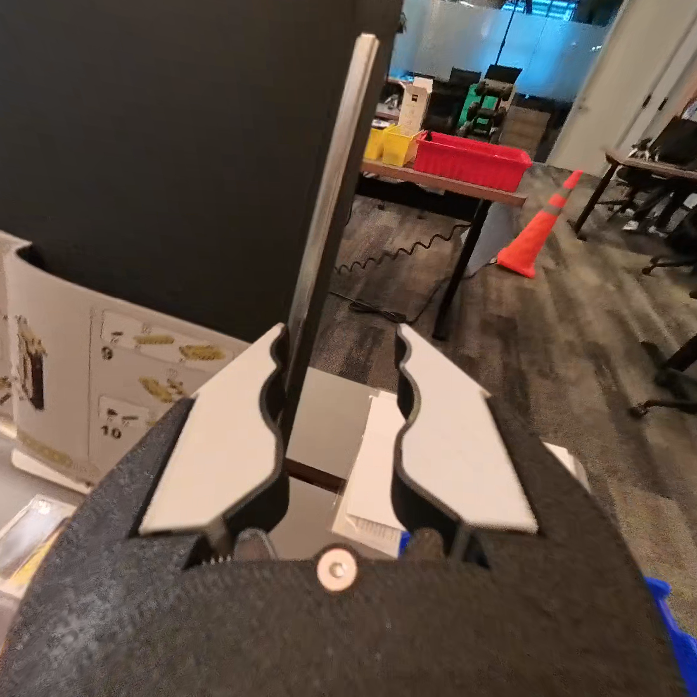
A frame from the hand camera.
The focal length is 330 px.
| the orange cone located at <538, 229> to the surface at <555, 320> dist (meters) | 0.71 |
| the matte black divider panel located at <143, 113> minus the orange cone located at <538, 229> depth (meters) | -2.24 |
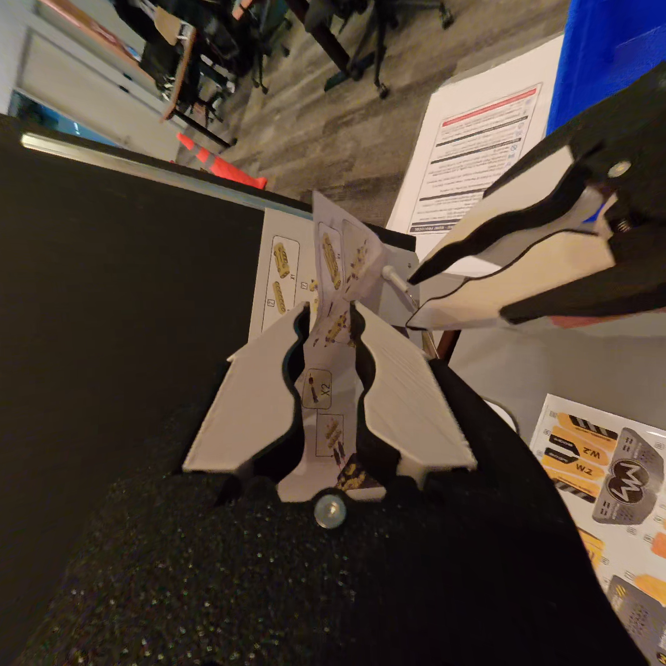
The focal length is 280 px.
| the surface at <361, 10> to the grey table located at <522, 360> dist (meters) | 2.20 |
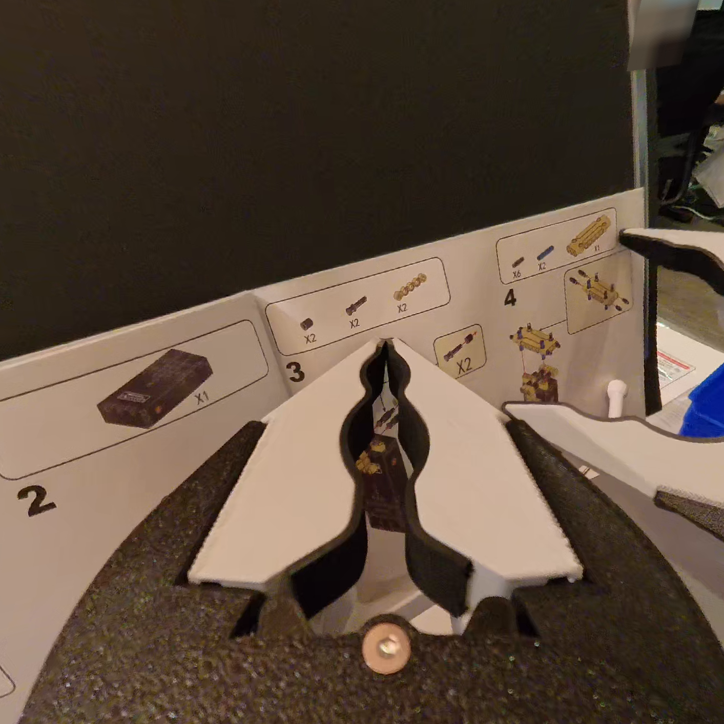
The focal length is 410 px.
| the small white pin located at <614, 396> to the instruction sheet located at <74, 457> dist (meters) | 0.22 |
